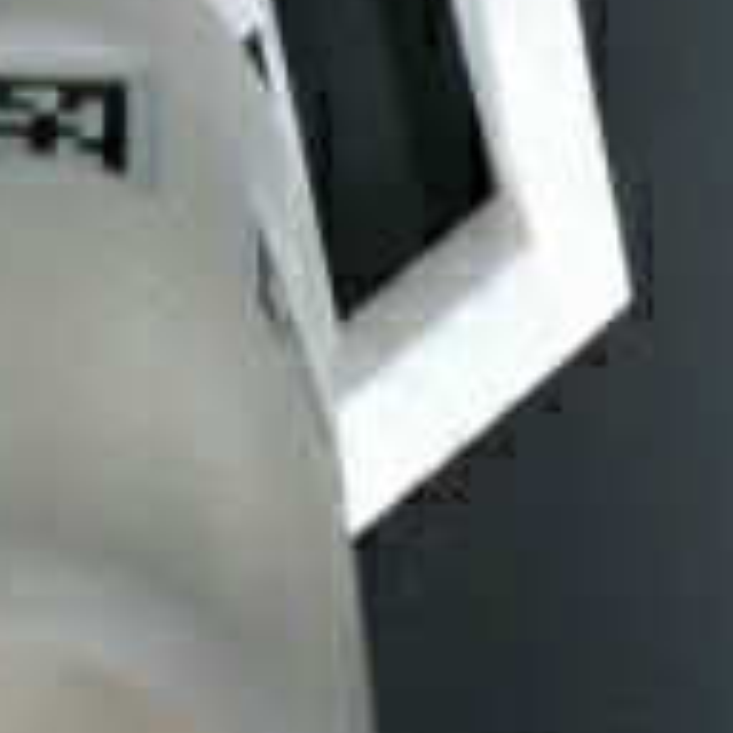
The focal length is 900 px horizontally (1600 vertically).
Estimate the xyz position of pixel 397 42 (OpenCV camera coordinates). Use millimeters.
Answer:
(8, -48, 239)

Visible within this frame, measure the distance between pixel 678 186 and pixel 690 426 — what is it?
42 mm

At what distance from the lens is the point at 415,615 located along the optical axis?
27.1cm

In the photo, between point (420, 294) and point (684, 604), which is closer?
point (420, 294)

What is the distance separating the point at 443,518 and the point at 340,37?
0.09 m

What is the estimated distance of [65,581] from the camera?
0.229ft

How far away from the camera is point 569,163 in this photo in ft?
0.73

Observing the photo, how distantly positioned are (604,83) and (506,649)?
3.86 inches

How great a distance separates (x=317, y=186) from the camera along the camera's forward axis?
241 mm

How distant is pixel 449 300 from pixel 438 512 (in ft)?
0.17

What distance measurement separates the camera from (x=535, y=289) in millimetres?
228

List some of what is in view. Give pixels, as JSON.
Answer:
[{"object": "shade", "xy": [20, 472]}]

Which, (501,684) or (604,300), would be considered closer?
(604,300)

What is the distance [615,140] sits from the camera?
255 millimetres

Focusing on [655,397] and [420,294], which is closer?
[420,294]

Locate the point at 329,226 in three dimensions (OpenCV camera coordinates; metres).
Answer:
(-0.010, -0.021, 0.243)

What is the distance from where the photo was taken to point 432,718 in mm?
278

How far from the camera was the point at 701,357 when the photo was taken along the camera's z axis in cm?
27.2
